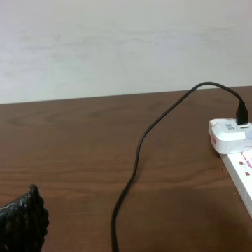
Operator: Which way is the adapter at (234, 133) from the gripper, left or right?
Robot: Should be right.
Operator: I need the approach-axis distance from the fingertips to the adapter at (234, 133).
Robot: Approximately 22.3 cm.
